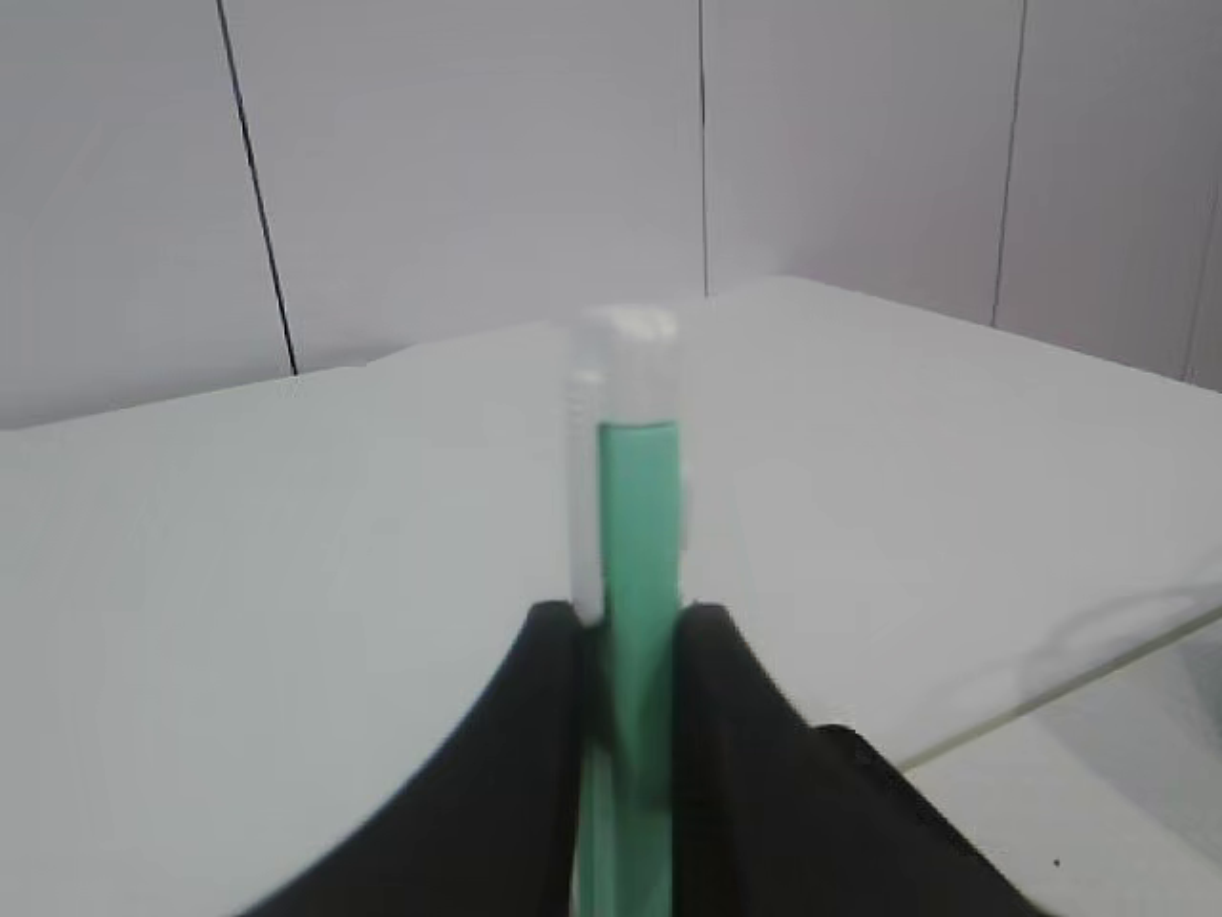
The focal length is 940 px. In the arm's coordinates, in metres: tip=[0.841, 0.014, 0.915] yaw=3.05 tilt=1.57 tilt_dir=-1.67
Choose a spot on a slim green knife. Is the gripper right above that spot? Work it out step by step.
Slim green knife: at (636, 478)
Where the gripper would land: (630, 675)
Gap right in the picture ≈ 0.001 m
Gap up in the picture ≈ 0.001 m
Picture right, in the arm's axes = (cos(yaw), sin(yaw)) = (cos(3.05), sin(3.05)) = (-0.996, 0.091)
Picture up, in the arm's axes = (-sin(yaw), cos(yaw)) = (-0.091, -0.996)
Move = gap right × picture right + gap up × picture up = 0.001 × (-0.996, 0.091) + 0.001 × (-0.091, -0.996) = (-0.001, -0.001) m
New position = tip + move = (0.841, 0.014) + (-0.001, -0.001) = (0.840, 0.013) m
Distance to move = √((-0.001)² + (-0.001)²) = 0.001 m
Lined up (within 0.02 m)? 0.001 < 0.02, so yes
